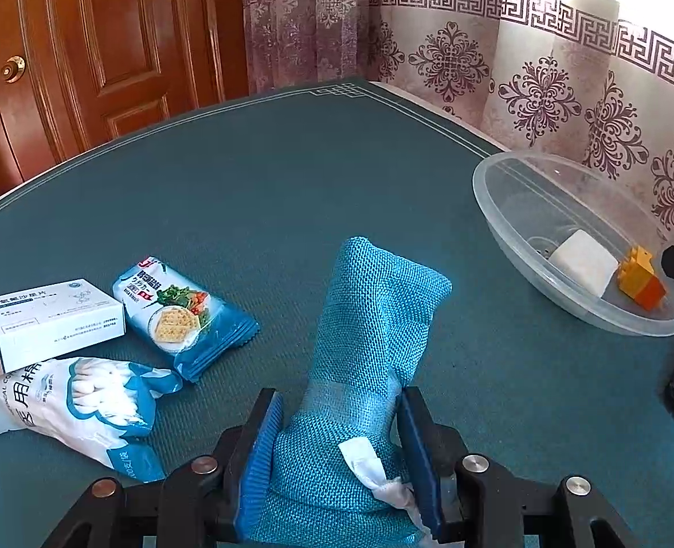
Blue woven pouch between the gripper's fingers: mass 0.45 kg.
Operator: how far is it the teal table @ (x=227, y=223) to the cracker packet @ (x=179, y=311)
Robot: The distance from the teal table @ (x=227, y=223) to the cracker packet @ (x=179, y=311) is 4 inches.
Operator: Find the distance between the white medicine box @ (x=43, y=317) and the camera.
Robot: Seen from the camera, the white medicine box @ (x=43, y=317) lies at a depth of 5 inches.
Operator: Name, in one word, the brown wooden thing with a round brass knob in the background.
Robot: Door
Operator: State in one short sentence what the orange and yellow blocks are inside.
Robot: The orange and yellow blocks are in the clear plastic bowl.
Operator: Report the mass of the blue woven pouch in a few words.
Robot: 0.45 kg
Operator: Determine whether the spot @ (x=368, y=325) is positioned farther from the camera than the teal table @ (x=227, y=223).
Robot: no
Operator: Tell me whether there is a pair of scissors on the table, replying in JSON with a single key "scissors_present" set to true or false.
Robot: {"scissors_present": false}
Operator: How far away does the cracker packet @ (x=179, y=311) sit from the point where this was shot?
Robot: The distance from the camera to the cracker packet @ (x=179, y=311) comes out to 7 inches.
